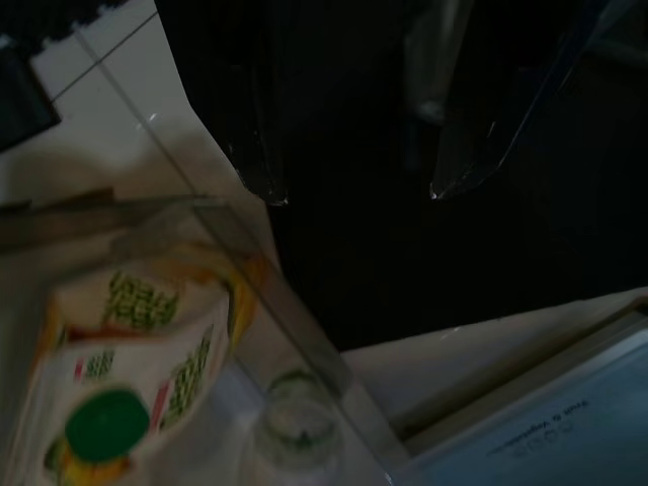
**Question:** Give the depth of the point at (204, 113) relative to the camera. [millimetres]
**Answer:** About 74mm.

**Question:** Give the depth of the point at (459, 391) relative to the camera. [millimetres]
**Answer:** About 729mm.

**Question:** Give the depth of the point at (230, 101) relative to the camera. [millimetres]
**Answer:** About 70mm.

